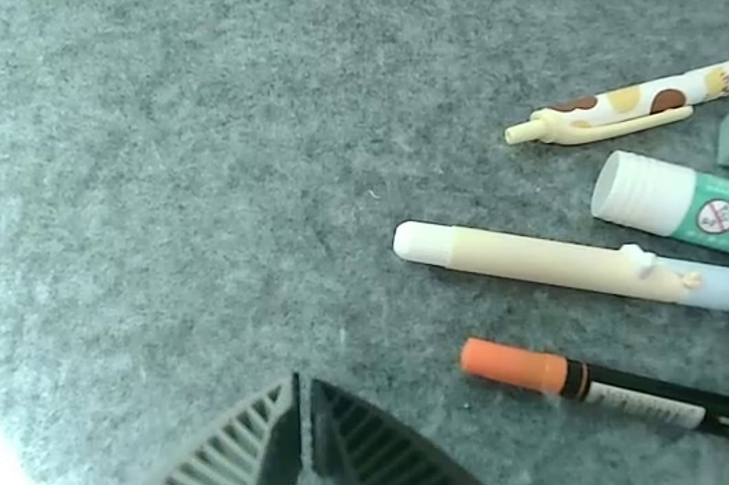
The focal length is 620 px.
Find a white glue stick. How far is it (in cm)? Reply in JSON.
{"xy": [659, 198], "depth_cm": 17.1}
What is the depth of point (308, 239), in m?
0.183
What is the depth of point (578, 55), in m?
0.210
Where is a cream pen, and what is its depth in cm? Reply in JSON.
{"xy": [629, 271], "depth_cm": 16.9}
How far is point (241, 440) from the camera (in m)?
0.111
